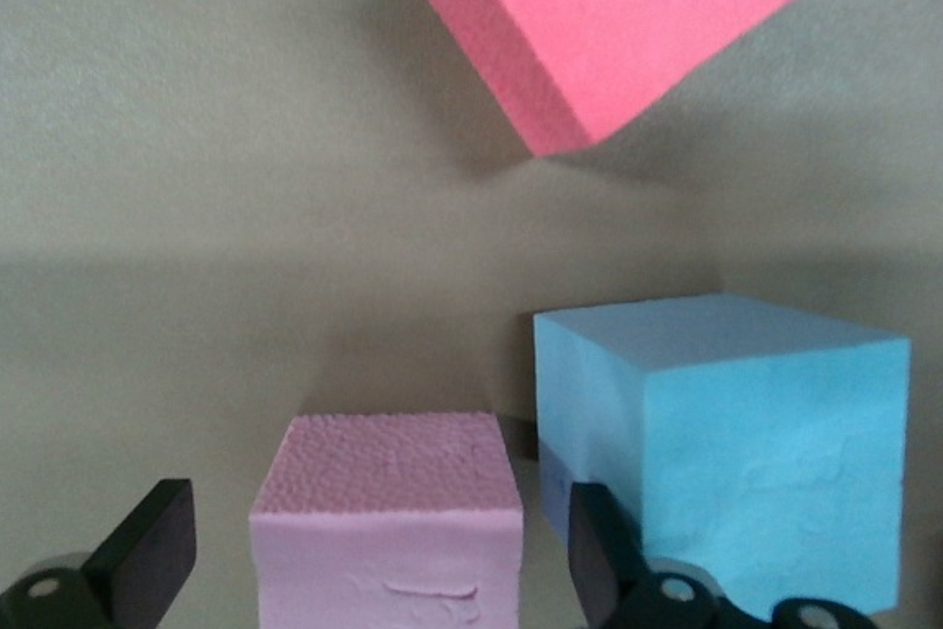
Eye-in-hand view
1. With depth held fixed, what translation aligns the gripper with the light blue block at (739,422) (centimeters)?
7.4 to the right, then 3.7 up
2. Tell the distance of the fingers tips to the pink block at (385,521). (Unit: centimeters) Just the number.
3.5
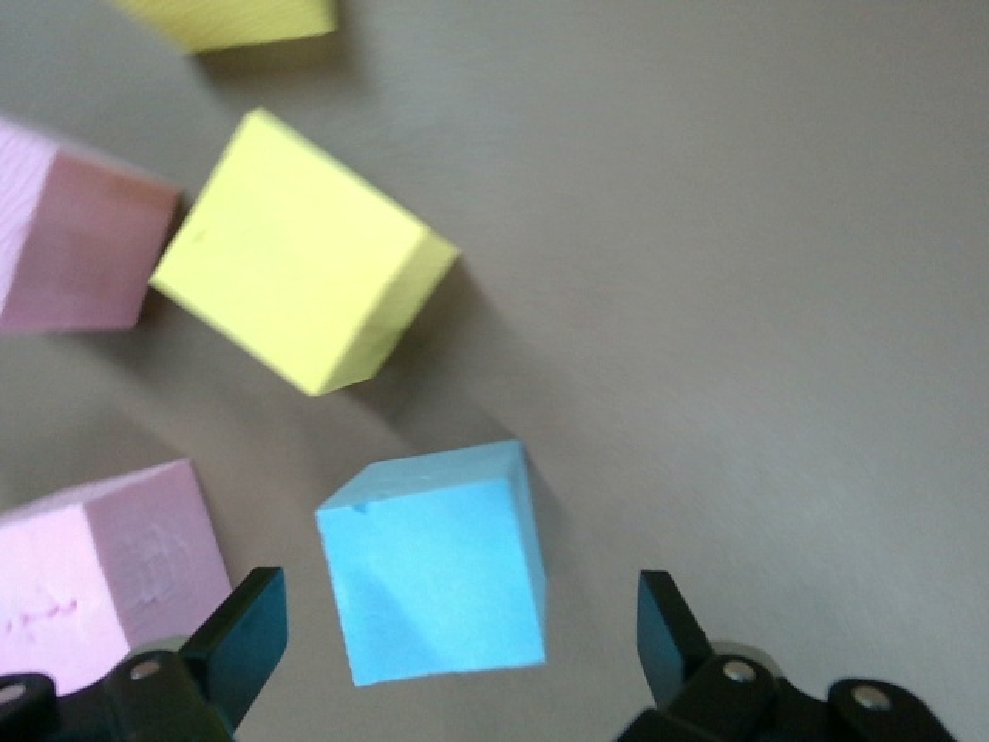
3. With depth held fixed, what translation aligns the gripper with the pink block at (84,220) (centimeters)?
12.9 to the left, then 11.1 up
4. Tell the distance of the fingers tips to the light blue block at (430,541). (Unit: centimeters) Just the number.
2.1
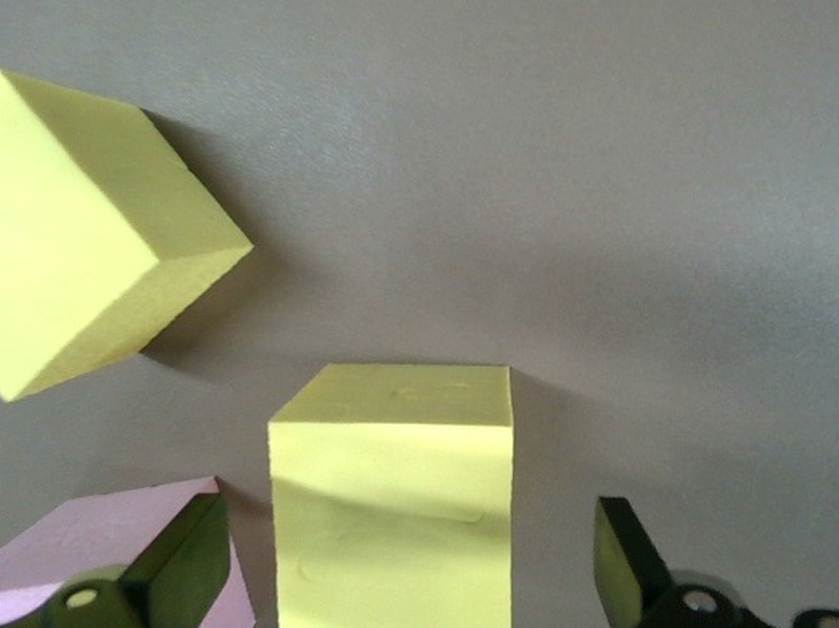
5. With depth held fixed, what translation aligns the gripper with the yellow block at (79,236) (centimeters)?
8.3 to the left, then 7.8 up
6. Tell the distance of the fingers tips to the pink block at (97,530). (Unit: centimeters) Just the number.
11.2
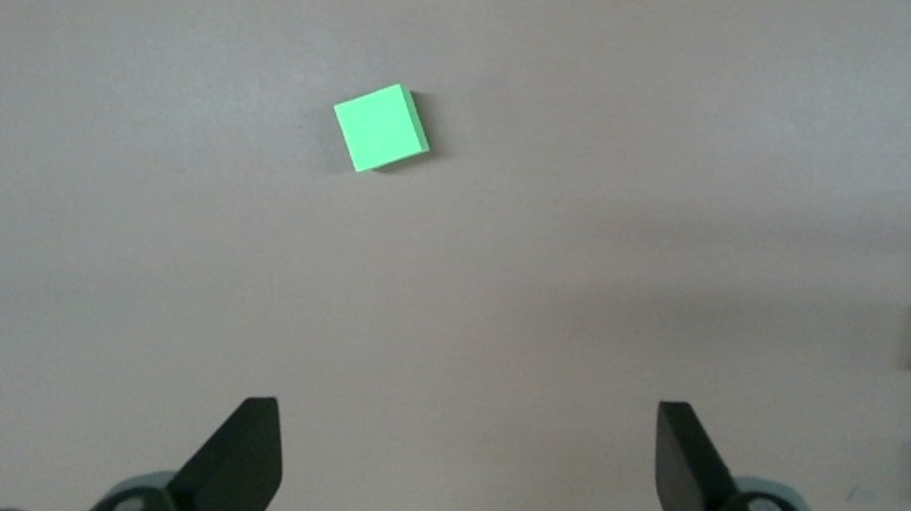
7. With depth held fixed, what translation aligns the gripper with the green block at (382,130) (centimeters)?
9.8 to the left, then 8.3 up
